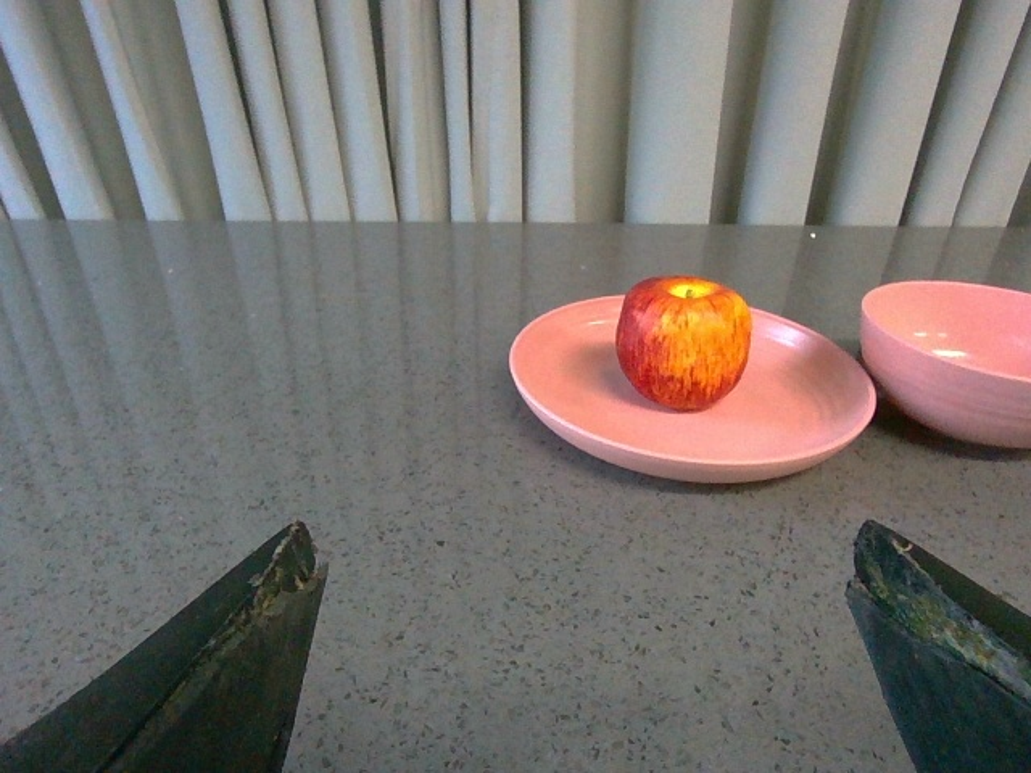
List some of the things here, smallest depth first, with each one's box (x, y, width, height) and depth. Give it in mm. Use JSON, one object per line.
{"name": "red apple", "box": [615, 275, 137, 136], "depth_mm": 319}
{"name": "pink plate", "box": [509, 296, 367, 187], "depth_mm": 358}
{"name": "pink bowl", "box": [860, 280, 171, 168], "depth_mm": 391}
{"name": "white curtain", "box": [0, 0, 1031, 225], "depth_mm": 689}

